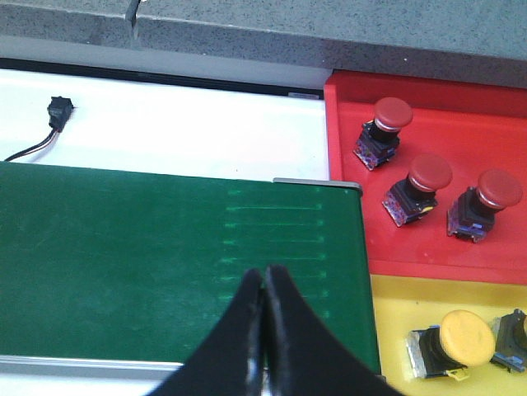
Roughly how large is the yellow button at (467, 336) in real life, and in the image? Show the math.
Actual size ≈ 3.6 cm
Edge pixels: (455, 360), (479, 316)
Size in the image = sqrt((479 - 455)^2 + (360 - 316)^2) = 50 px
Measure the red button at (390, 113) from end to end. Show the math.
Actual size ≈ 3.5 cm
Edge pixels: (375, 113), (412, 113)
Size in the image = 412 - 375 = 37 px
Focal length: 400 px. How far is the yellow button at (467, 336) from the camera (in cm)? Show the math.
Distance = focal length * actual size / size in the image = 400 * 3.6 / 50 = 28.8 cm
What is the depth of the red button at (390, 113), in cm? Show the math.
Distance = focal length * actual size / size in the image = 400 * 3.5 / 37 = 37.8 cm
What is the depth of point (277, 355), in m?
0.074
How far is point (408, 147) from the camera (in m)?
0.472
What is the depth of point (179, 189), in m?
0.336
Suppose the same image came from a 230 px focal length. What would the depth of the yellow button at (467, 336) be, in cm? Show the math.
Distance = focal length * actual size / size in the image = 230 * 3.6 / 50 = 16.6 cm
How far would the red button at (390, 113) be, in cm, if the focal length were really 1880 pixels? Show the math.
Distance = focal length * actual size / size in the image = 1880 * 3.5 / 37 = 177.8 cm
